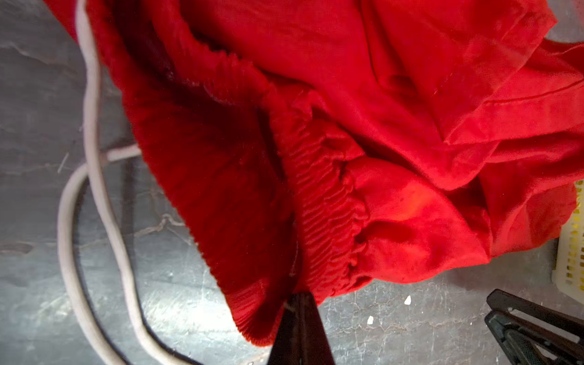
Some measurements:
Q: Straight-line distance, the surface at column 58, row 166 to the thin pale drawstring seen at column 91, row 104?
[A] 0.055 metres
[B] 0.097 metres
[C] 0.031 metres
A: [C] 0.031 metres
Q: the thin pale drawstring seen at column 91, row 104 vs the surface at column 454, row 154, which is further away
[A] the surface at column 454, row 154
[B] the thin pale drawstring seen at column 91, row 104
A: [A] the surface at column 454, row 154
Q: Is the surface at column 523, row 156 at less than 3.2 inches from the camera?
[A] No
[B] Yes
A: [A] No
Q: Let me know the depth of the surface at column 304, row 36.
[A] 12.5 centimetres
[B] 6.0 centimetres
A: [A] 12.5 centimetres
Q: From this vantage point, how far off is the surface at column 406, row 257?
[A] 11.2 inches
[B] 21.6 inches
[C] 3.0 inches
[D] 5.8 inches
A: [D] 5.8 inches
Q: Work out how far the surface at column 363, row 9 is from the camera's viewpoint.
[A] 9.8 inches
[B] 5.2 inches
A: [B] 5.2 inches
